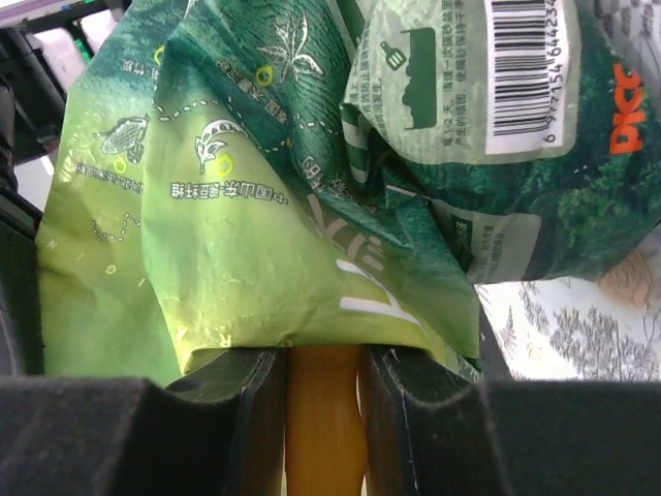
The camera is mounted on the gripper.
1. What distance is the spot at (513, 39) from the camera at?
About 3.6in
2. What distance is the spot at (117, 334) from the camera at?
About 6.2in
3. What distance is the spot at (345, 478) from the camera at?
About 3.9in
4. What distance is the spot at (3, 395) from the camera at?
About 1.3in
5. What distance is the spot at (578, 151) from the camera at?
About 3.9in
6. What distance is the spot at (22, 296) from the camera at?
About 5.6in
